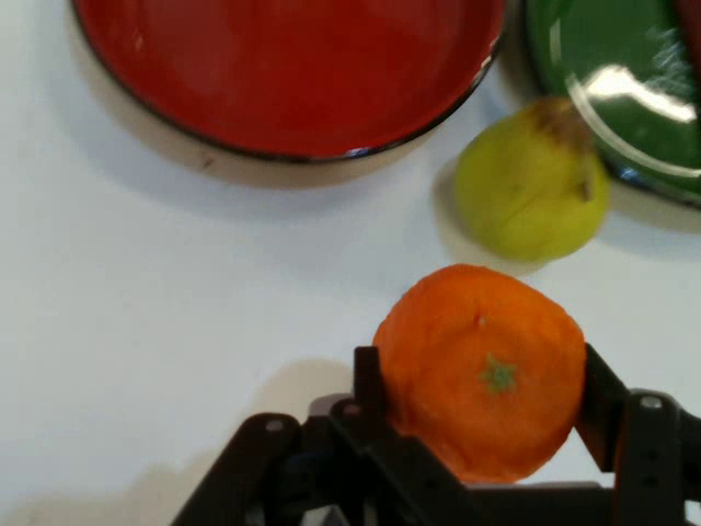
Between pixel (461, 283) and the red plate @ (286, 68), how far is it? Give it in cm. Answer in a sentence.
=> The distance is about 25.6 cm.
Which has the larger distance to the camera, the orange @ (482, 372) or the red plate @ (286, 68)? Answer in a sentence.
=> That's the red plate.
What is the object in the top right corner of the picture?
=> a shiny green dish
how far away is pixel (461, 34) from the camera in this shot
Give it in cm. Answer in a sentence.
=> Its depth is about 40.0 cm.
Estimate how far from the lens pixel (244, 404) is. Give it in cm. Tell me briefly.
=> Looks like 33.4 cm.
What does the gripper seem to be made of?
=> It seems to be made mostly of black plastic or metal, with small screws in it.
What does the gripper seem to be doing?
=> picking up or moving a fruit
